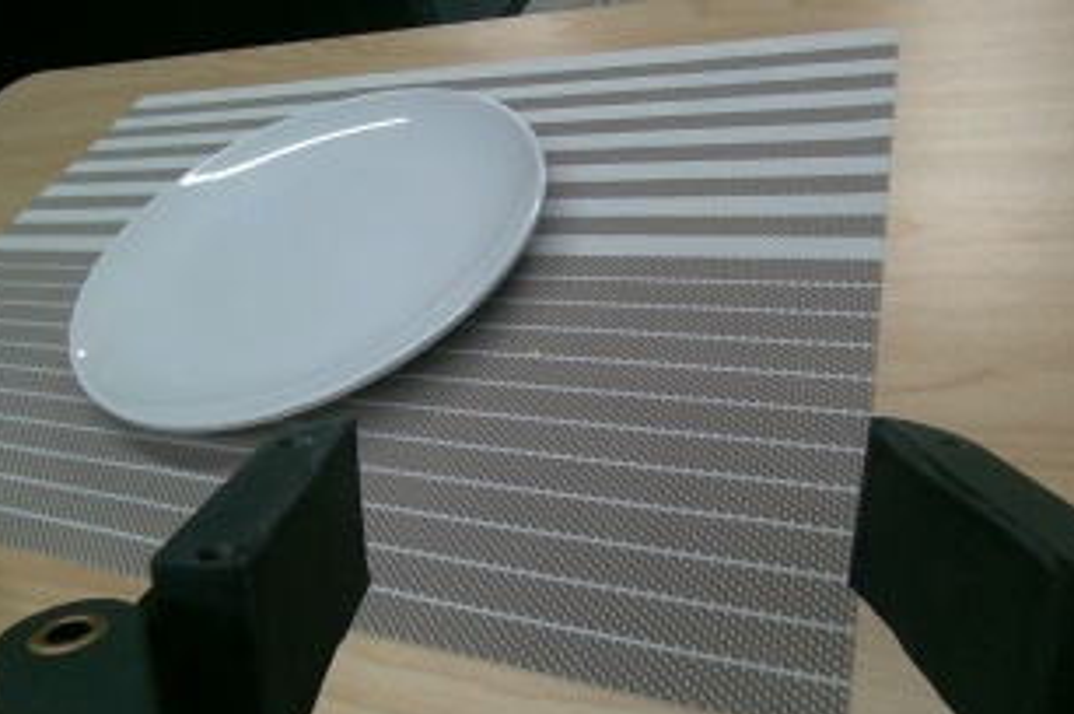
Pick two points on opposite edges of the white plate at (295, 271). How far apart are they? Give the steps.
Real span ~ 19.5 cm
Opposite edges: (79, 373), (536, 145)
Span in the image = sqrt((536 - 79)**2 + (373 - 145)**2) = 511 px
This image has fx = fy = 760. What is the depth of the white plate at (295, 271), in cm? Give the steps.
Distance from the camera = focal length * real span / span in the image = 760 * 19.5 / 511 = 29.0 cm
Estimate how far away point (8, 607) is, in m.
0.244
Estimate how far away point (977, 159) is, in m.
0.262
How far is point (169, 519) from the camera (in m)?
0.250
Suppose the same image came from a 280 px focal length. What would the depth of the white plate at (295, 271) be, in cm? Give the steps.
Distance from the camera = focal length * real span / span in the image = 280 * 19.5 / 511 = 10.7 cm
